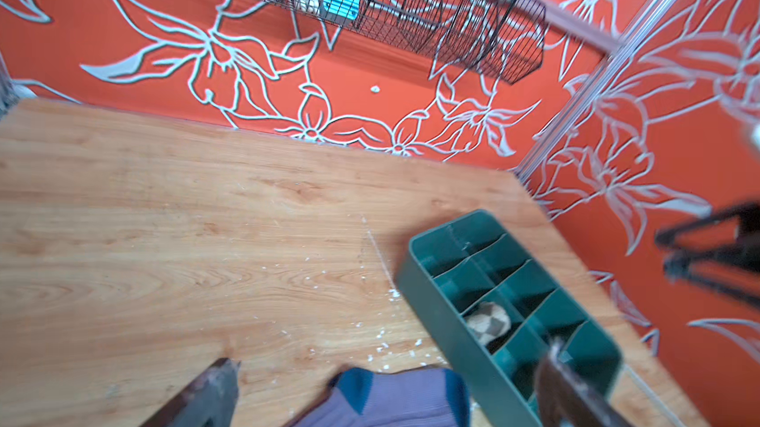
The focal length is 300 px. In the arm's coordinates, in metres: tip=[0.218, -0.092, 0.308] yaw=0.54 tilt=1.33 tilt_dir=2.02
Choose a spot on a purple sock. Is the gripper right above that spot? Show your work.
Purple sock: pixel (363, 420)
Going straight down, the gripper lands: below the image
Offset right in the image ≈ 0.090 m
Offset up in the image ≈ 0.066 m
Image right, in the arm's axes = (cos(yaw), sin(yaw)) = (cos(0.54), sin(0.54)) = (0.858, 0.514)
Image up, in the arm's axes = (-sin(yaw), cos(yaw)) = (-0.514, 0.858)
Move = offset right × image right + offset up × image up = 0.090 × (0.858, 0.514) + 0.066 × (-0.514, 0.858) = (0.043, 0.103) m
New position = tip + move = (0.218, -0.092) + (0.043, 0.103) = (0.261, 0.011) m
Distance to move = √(0.043² + 0.103²) = 0.112 m
Lined up (within 0.02 m)? 0.112 ≥ 0.02, so no
